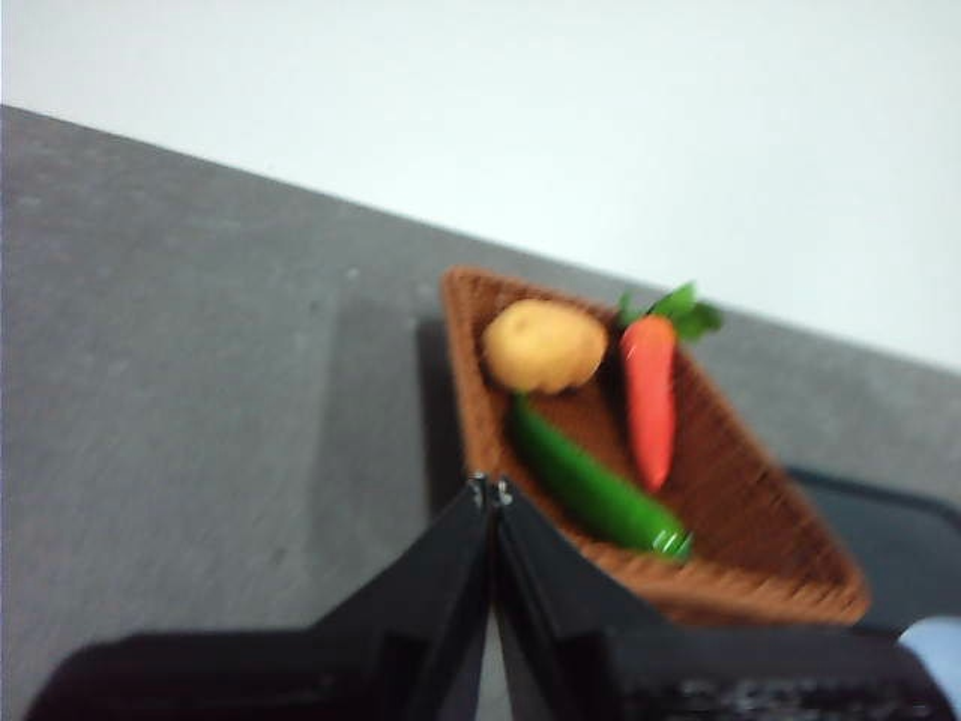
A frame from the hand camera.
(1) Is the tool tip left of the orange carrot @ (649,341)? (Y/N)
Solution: Y
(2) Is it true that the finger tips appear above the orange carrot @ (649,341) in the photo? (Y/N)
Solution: N
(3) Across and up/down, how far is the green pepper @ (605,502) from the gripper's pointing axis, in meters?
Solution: right 0.058, then down 0.117
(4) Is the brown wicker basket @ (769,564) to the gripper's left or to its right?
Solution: right
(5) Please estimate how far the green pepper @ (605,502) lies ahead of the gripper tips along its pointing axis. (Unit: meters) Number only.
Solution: 0.185
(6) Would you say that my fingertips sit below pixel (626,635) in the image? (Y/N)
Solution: N
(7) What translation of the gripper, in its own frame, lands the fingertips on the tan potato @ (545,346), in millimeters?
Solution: right 35, then down 74, then forward 303
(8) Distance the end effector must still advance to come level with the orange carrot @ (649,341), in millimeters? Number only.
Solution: 348
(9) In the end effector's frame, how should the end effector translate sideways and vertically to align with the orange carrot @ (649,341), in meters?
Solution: right 0.113, then down 0.086
